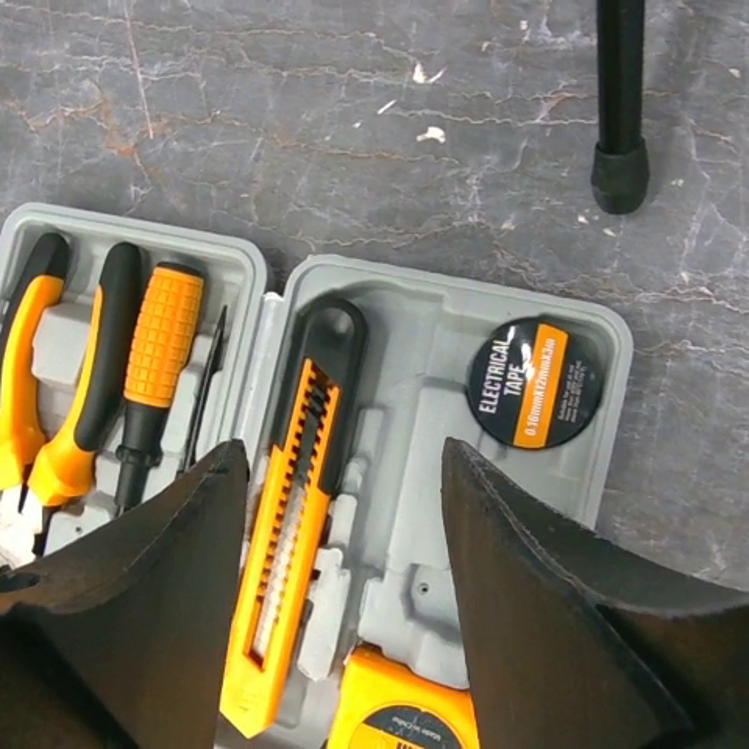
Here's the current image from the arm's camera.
- If the screwdriver @ 170,308 were slid straight up to the top edge of the photo, would it still be in the right half?
- No.
- To centre the screwdriver @ 170,308 by extending the frame, which side should I extend, left or right?
- Left.
- Sweeping upward from the bottom border of the picture, would the screwdriver @ 170,308 be reached before the tape measure @ 400,713?
- No.
